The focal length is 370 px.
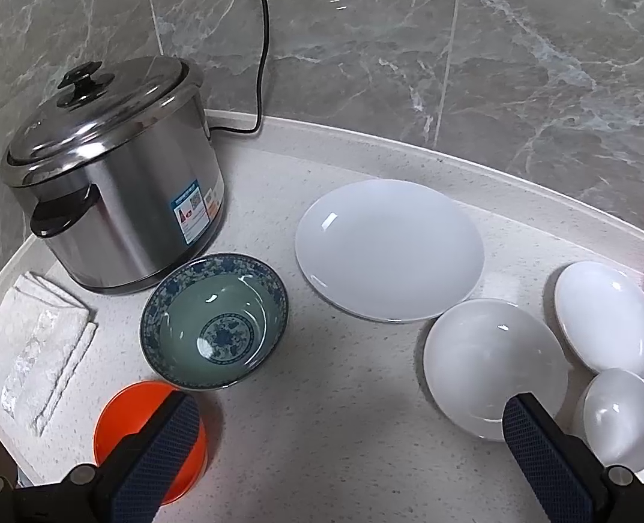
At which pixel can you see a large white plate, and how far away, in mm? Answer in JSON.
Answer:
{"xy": [389, 249], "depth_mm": 512}

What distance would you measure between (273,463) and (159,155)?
34.0 centimetres

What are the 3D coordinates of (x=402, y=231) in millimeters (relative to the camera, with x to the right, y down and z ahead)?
(117, -45, 533)

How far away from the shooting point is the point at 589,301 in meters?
0.436

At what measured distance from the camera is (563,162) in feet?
1.484

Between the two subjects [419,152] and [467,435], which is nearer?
[467,435]

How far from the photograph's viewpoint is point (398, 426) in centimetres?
35.6

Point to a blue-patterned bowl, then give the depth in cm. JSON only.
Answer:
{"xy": [215, 321], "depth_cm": 41.6}

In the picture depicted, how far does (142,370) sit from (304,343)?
0.213 metres

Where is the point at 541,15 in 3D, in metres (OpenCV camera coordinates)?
(0.253, -0.314, 0.318)

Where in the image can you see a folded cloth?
(32, 345)

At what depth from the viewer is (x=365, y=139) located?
586 millimetres

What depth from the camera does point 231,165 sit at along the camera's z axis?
2.138ft

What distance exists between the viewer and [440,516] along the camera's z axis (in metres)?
0.285

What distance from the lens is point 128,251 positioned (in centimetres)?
38.8

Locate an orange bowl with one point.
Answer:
(134, 423)

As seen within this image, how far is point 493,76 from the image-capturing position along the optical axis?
1.365ft

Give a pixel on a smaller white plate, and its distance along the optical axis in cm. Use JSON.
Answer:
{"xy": [608, 318], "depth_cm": 41.4}

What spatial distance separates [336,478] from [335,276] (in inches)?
9.63

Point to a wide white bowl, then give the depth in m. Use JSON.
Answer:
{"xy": [488, 363], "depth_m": 0.394}

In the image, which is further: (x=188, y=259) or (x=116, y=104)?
(x=188, y=259)

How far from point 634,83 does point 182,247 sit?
62.1cm

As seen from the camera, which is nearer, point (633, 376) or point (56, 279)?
point (633, 376)
